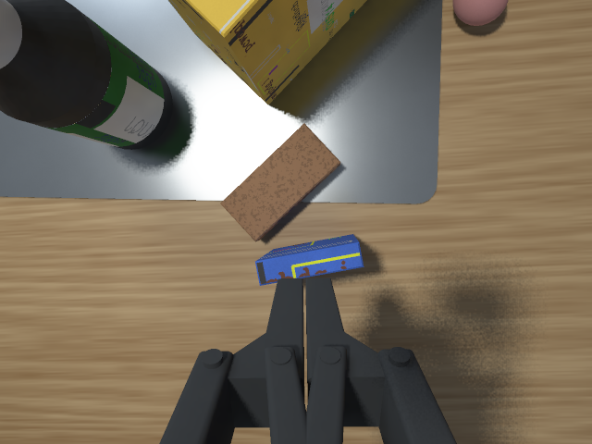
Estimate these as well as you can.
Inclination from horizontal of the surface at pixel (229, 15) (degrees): 0
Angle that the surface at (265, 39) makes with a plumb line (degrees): 0
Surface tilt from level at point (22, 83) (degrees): 59
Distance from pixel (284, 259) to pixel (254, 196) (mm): 64
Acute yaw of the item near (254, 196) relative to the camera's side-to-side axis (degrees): 43
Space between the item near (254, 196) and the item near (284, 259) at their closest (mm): 10
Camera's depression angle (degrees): 85
